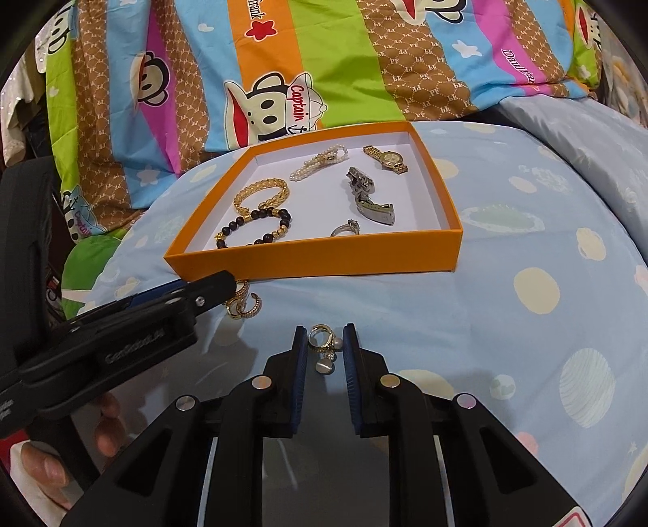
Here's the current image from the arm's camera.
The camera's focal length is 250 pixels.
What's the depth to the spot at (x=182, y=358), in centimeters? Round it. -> 14 centimeters
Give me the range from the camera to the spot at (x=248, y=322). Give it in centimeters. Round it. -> 15 centimeters
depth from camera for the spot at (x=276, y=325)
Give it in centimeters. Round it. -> 14 centimeters
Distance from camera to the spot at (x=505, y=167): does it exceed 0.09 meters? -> Yep
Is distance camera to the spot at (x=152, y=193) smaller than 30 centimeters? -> Nope
